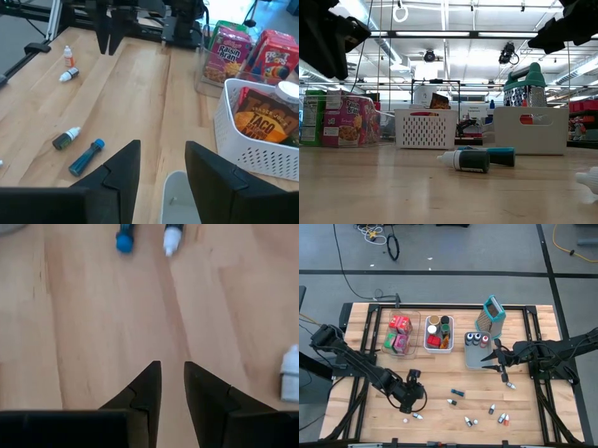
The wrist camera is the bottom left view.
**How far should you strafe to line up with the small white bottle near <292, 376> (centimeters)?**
10.4 cm right

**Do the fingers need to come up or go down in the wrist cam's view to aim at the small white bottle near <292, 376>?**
down

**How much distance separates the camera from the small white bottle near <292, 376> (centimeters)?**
around 16.8 cm

